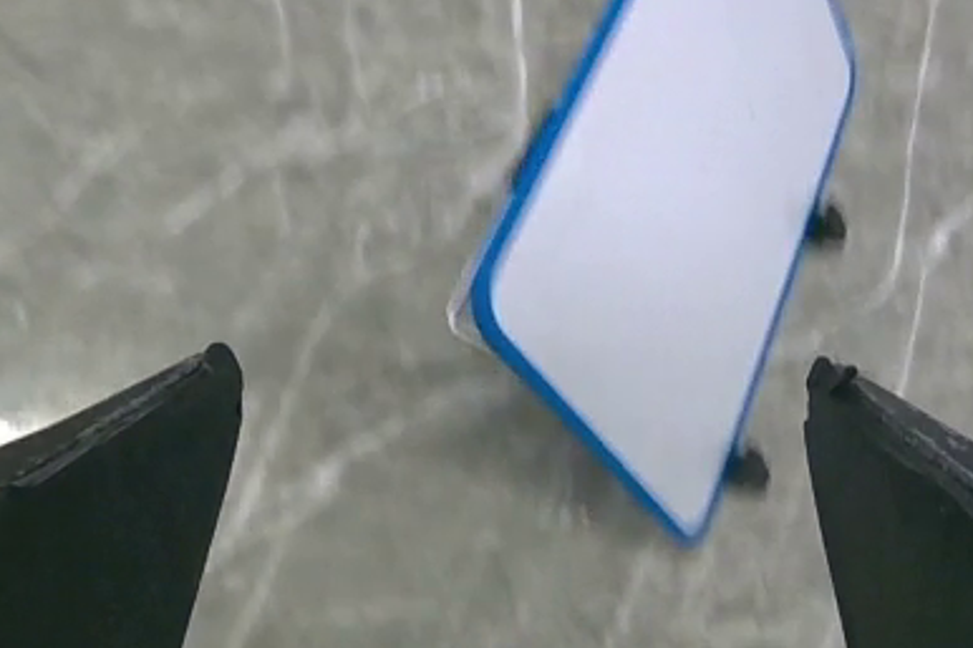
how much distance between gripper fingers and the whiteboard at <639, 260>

My estimate: 24.4 centimeters.

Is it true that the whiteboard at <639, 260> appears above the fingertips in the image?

Yes.

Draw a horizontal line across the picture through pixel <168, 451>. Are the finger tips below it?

No.

